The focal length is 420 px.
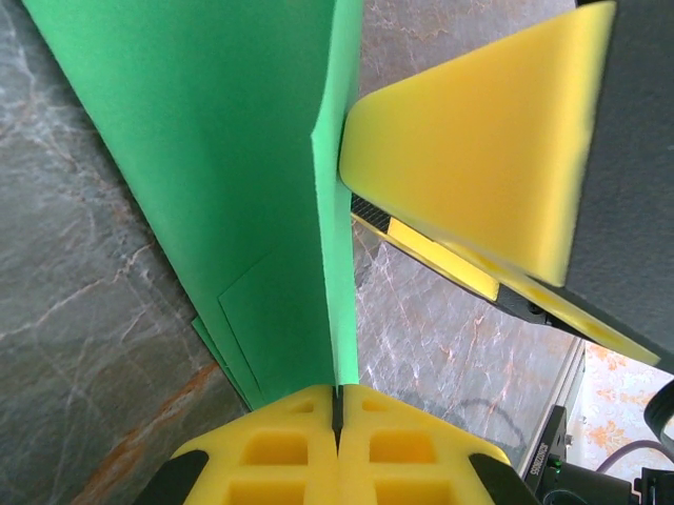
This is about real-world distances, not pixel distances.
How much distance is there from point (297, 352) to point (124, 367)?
0.128ft

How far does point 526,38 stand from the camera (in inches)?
2.08

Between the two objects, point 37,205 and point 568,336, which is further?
point 568,336

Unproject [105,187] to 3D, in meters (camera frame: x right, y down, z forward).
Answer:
(-0.038, -0.011, 0.069)

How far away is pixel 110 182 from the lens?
0.229ft

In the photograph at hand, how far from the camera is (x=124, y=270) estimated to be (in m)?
0.073

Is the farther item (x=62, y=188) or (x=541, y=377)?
(x=541, y=377)

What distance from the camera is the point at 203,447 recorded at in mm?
65

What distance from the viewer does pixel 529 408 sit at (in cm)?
33.2

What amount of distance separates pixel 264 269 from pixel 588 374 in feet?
2.208

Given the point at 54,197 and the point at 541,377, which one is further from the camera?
the point at 541,377

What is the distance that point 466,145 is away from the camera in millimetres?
58

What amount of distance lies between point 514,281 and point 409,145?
0.027 meters

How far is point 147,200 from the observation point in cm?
7.3

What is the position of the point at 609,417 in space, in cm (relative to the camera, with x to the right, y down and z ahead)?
(40.5, 23.9, 59.9)

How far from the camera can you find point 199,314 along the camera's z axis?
8.3 centimetres

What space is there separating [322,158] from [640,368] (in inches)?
26.82
